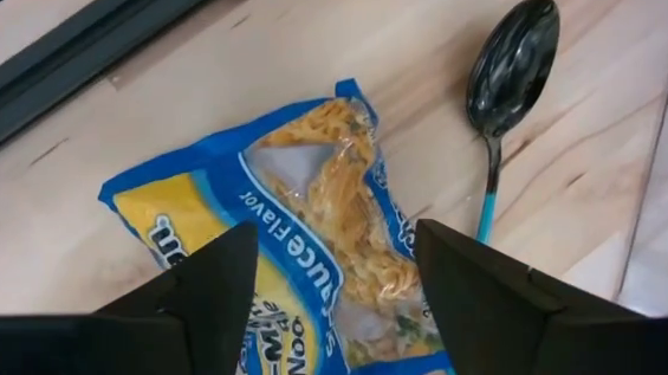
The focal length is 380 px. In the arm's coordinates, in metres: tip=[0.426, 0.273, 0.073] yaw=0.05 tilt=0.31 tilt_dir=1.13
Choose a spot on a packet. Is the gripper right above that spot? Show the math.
Packet: at (317, 220)
Spot straight below the gripper: (325, 218)
Error right in the picture ≈ -0.003 m
Error up in the picture ≈ -0.001 m
Picture right, in the arm's axes = (cos(yaw), sin(yaw)) = (cos(0.05), sin(0.05)) = (0.999, 0.050)
Picture up, in the arm's axes = (-sin(yaw), cos(yaw)) = (-0.050, 0.999)
Move = error right × picture right + error up × picture up = -0.003 × (0.999, 0.050) + (-0.001) × (-0.050, 0.999) = (-0.003, -0.001) m
Goal = tip + move = (0.426, 0.273) + (-0.003, -0.001) = (0.423, 0.272) m
Length of the move = √((-0.003)² + (-0.001)²) = 0.003 m
Lined up (within 0.02 m)? 0.003 < 0.02, so yes
